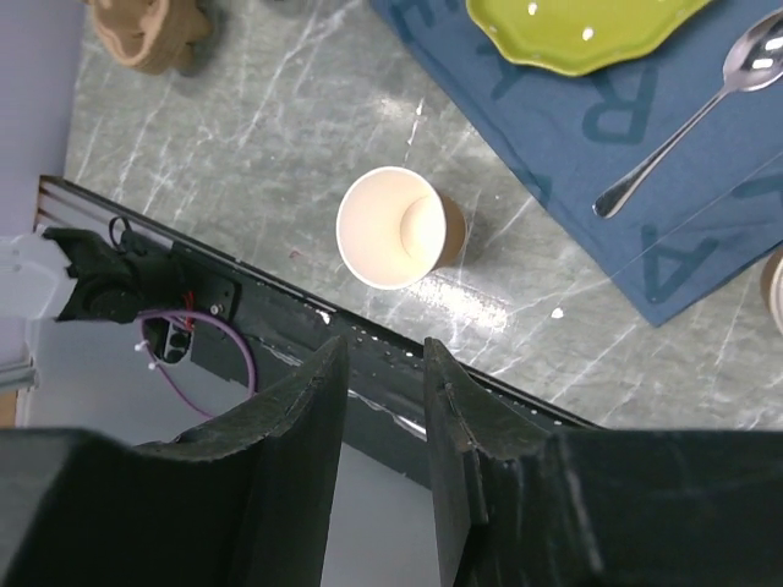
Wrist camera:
How far ahead of your fingertips is the yellow-green dotted plate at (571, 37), counting only the way the gripper faces, in meters? Number only. -> 0.297
Relative to the hand, does the spoon fall on the left or right? -> right
Along the gripper's pointing direction, how far is the fingertip plane from the spoon, in meters? Number only. -> 0.233
What left-right shift would put the TCP in line with the yellow-green dotted plate, in meters? -> right 0.132
